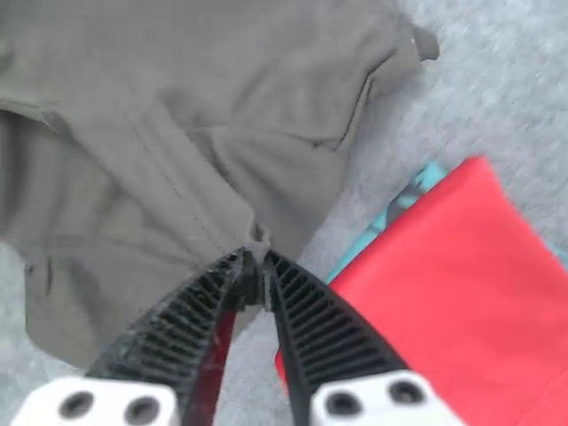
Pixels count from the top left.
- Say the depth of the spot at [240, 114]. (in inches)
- 8 in
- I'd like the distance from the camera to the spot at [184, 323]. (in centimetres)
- 10 cm
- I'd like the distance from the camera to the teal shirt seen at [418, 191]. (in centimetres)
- 21 cm
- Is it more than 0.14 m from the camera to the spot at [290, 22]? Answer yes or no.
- yes
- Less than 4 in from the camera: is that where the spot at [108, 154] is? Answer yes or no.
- no
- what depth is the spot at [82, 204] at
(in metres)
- 0.21 m
